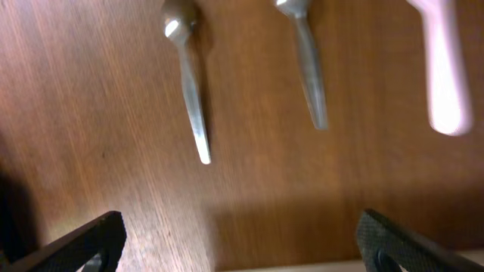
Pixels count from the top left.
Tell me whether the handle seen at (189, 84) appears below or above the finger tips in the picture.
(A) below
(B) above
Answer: B
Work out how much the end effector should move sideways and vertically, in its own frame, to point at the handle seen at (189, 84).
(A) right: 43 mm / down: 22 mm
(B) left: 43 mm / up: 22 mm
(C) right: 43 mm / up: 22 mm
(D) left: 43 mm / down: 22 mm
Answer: B
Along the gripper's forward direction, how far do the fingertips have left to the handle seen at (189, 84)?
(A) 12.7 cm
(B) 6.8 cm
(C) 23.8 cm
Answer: A
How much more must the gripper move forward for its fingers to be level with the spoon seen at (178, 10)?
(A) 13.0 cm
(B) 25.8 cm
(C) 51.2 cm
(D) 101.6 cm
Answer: A
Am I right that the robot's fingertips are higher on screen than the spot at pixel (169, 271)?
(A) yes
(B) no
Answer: A
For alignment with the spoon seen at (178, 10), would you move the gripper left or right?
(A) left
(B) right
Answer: A
